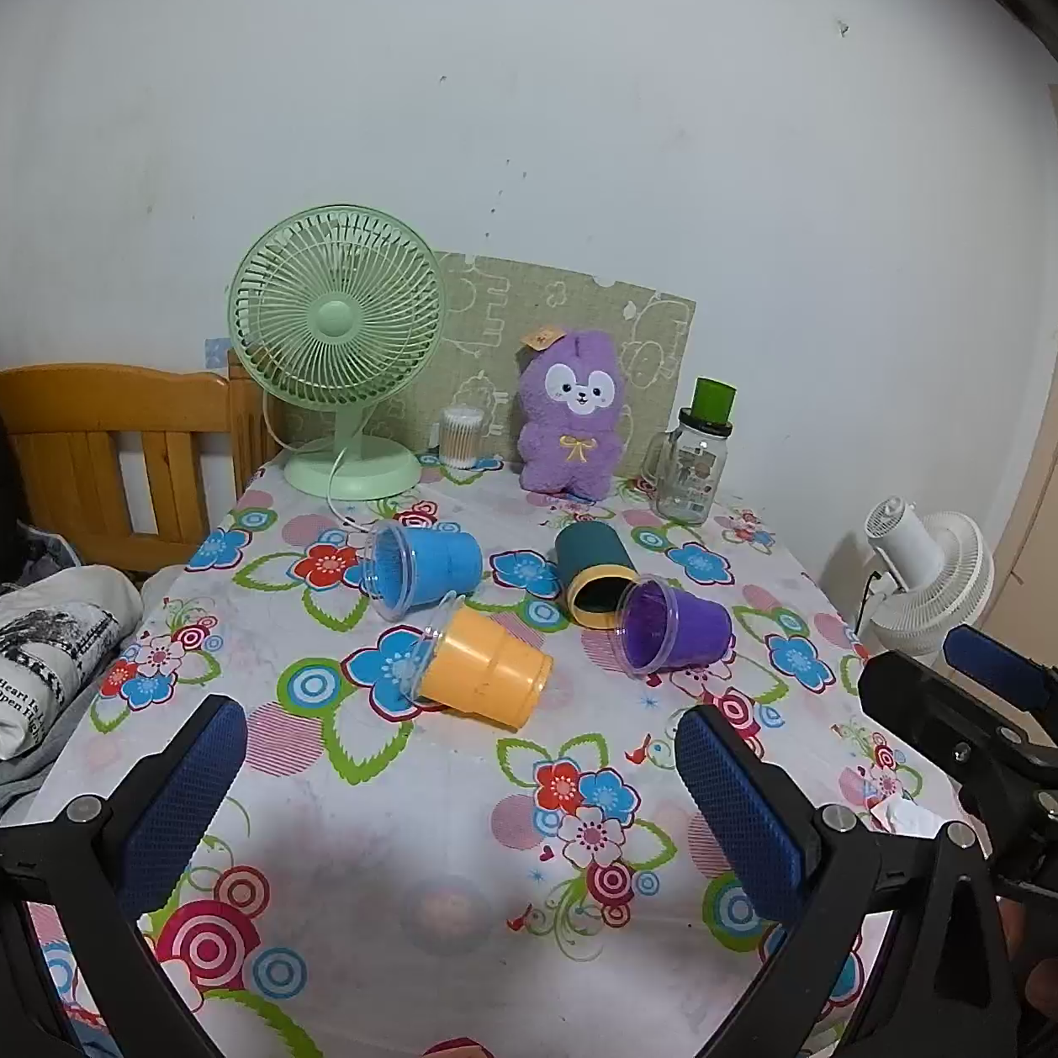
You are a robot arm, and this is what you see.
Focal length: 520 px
(1) Suppose another picture is butted against this photo's right edge. Is the green desk fan nearer that shared border than the opposite edge? Return JSON.
Solution: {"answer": "no"}
(2) Suppose the image is cut in two down the middle and only the left piece is saved. Is the green desk fan in the saved piece? Return JSON.
Solution: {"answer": "yes"}
(3) Suppose the lens is sharp at the distance of the purple plush toy. Is the blue cup located at (x=428, y=567) blurry from being in front of the focus or behind the focus? Return JSON.
Solution: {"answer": "in front of the focus"}
(4) Suppose the camera were aimed squarely at the green lid. Which way, right or left, should it pan to center the orange cup located at (x=483, y=668)? Return JSON.
Solution: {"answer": "left"}
(5) In this frame rotated by 180 degrees, is the cotton swab jar to the right or left of the green lid? Return JSON.
Solution: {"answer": "right"}
(6) Would the purple cup located at (x=676, y=626) need a longer hook than the purple plush toy to pull it in to the camera? Return JSON.
Solution: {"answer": "no"}
